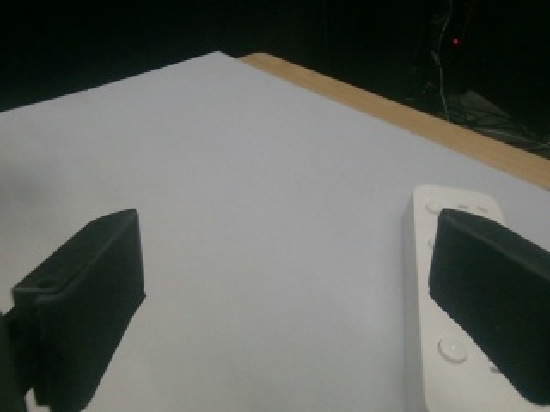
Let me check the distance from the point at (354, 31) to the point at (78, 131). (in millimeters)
About 1274 millimeters apart.
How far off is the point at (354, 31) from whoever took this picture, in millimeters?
The depth is 1448 millimeters.
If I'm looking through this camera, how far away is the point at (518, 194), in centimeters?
Estimated at 37.8 centimeters.
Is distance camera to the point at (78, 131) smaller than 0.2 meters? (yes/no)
No.
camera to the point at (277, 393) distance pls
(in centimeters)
Roughly 22.1 centimeters.
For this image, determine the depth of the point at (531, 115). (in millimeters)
1632 millimeters.
